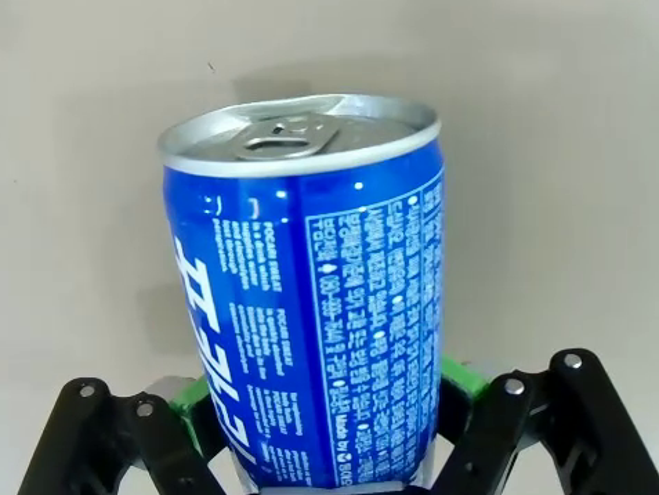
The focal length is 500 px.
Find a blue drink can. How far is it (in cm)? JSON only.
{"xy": [304, 202], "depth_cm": 7.3}
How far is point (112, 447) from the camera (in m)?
0.096
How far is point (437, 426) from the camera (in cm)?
10.8
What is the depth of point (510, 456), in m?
0.083
